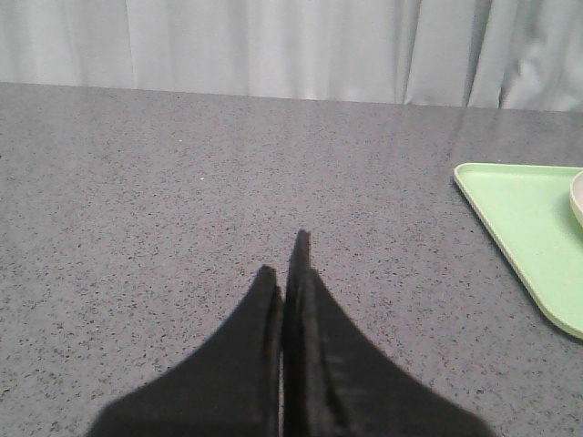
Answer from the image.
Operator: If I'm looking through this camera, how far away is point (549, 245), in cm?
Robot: Maybe 43.7 cm.
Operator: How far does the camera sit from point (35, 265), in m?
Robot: I'd estimate 0.370 m.
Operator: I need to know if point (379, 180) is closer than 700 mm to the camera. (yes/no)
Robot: Yes.
